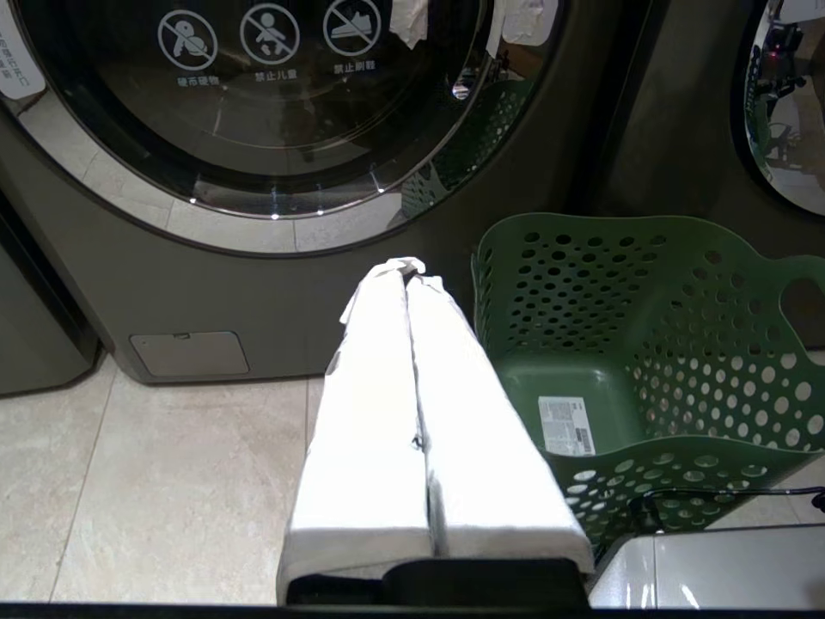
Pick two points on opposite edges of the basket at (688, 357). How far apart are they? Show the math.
True span: about 33.3 cm
Edge pixels: (619, 218), (754, 488)
Span in the image = sqrt((754 - 619)^2 + (488 - 218)^2) = 302 px
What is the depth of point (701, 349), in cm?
69.1
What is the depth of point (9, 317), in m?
0.783
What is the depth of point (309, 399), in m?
0.910
